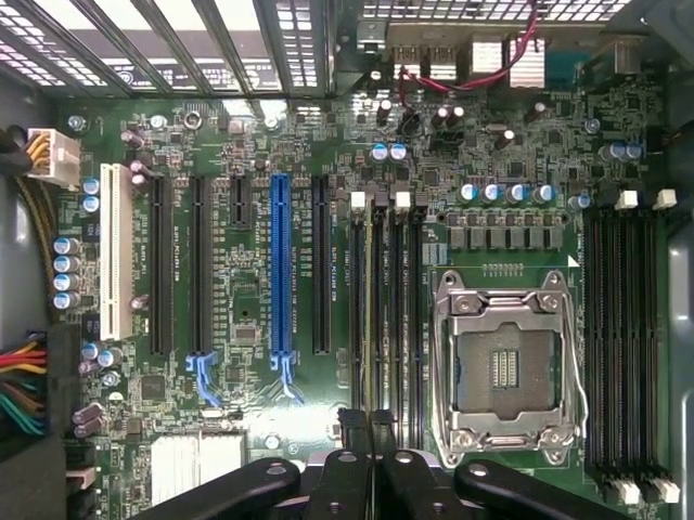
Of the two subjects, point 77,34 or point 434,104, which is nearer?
point 77,34

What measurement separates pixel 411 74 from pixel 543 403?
18.1 cm

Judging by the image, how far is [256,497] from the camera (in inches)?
3.26

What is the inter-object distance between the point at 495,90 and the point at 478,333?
12.4cm

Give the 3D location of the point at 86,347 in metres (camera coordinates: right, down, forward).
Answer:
(-0.129, 0.041, 0.210)

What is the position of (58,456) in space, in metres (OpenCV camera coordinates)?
(-0.129, 0.086, 0.189)

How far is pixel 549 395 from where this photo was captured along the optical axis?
22.2cm

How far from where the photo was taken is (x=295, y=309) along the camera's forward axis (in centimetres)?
22.0

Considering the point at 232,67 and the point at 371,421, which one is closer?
the point at 371,421

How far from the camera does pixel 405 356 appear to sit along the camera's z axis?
8.70 inches

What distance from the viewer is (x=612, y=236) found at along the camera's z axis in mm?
223

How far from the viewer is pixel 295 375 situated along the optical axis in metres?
0.220

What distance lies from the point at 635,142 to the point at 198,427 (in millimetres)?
274

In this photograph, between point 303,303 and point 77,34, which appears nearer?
point 77,34

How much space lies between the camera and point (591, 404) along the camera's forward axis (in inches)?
8.72

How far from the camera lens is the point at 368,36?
0.640ft

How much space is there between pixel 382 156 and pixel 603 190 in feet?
0.389

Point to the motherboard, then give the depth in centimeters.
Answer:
(521, 130), 22.6 centimeters

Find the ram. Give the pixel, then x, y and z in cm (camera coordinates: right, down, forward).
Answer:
[369,314], at (1.2, 2.5, 21.5)
